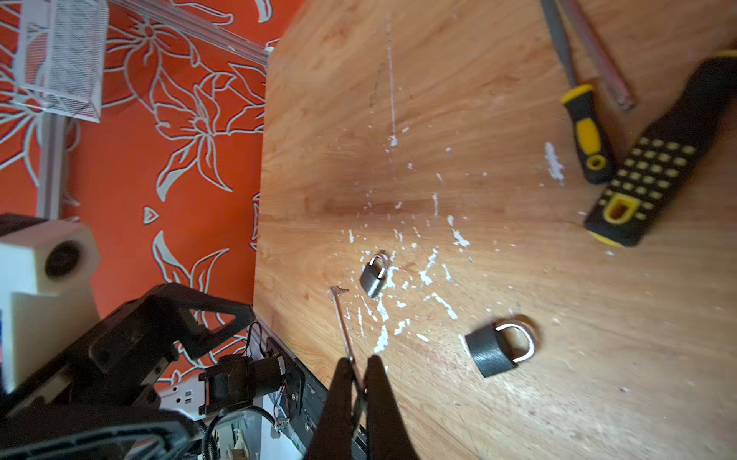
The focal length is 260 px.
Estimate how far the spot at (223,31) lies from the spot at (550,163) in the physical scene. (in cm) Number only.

87.7

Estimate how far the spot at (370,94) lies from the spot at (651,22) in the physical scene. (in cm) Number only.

27.0

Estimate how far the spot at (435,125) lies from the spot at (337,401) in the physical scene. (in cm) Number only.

26.0

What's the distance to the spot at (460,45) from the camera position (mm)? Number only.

254

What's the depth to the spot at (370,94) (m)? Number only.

0.363

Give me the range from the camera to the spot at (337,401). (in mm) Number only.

71

